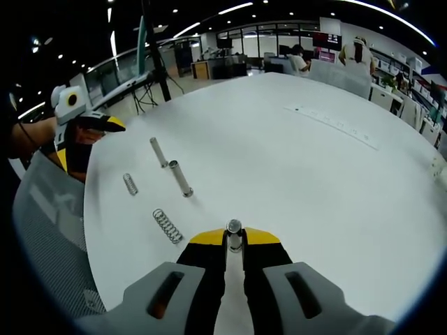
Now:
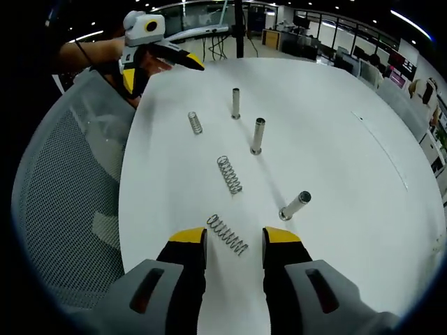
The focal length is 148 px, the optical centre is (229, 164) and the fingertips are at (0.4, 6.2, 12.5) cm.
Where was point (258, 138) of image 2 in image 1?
[181, 181]
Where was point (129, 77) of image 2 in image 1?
[62, 158]
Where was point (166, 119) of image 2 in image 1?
[109, 187]
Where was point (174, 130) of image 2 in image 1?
[116, 197]
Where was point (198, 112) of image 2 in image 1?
[132, 172]
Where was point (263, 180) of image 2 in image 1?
[201, 219]
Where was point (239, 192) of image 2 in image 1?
[182, 240]
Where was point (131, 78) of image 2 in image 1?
[64, 159]
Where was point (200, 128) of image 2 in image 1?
[135, 188]
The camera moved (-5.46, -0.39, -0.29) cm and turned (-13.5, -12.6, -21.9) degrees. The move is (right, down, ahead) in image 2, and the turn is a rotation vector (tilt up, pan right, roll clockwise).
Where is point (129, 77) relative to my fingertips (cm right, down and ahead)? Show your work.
In image 1: (62, 158)
Lens distortion: too large to triangulate
Estimated depth ≈ 15.7 cm
Right of the camera ≈ -15.1 cm
Down from the camera ≈ -13.2 cm
Offset = (right, down, depth) − fingertips = (-15.1, -13.2, 15.7) − (0.4, 6.2, 12.5) = (-15.5, -19.4, 3.2) cm
Between the fingers? no
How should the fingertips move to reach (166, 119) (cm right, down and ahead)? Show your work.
In image 1: (109, 187)
Lens distortion: too large to triangulate
Estimated depth ≈ 27.3 cm
Right of the camera ≈ -12.8 cm
Down from the camera ≈ -9.2 cm
Offset = (right, down, depth) − fingertips = (-12.8, -9.2, 27.3) − (0.4, 6.2, 12.5) = (-13.2, -15.4, 14.8) cm
Between the fingers? no
